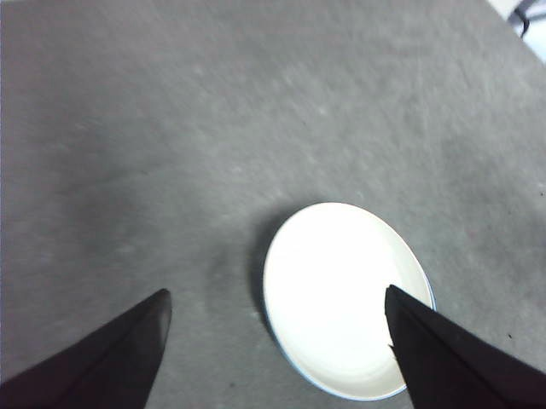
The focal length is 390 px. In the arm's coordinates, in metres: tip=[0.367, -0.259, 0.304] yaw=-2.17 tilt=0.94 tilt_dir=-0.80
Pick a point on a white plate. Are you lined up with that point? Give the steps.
White plate: at (345, 298)
Where the gripper would land if it went straight down: (202, 396)
Offset right in the picture ≈ 0.149 m
Offset up in the picture ≈ 0.102 m
Picture right, in the arm's axes = (cos(yaw), sin(yaw)) = (cos(-2.17), sin(-2.17)) = (-0.564, -0.826)
Picture up, in the arm's axes = (-sin(yaw), cos(yaw)) = (0.826, -0.564)
Move = offset right × picture right + offset up × picture up = 0.149 × (-0.564, -0.826) + 0.102 × (0.826, -0.564) = (0.000, -0.181) m
Target = tip + move = (0.367, -0.259) + (0.000, -0.181) = (0.367, -0.440) m
Length of the move = √(0.000² + (-0.181)²) = 0.181 m
Lined up (within 0.02 m)? 0.181 ≥ 0.02, so no
